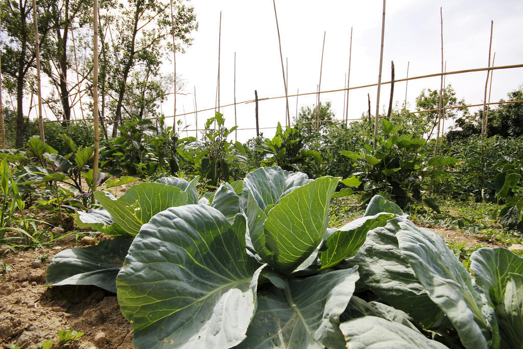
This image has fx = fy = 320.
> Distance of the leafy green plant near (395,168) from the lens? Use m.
It's 1.717 m away.
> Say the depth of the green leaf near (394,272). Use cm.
It's roughly 58.5 cm from the lens.
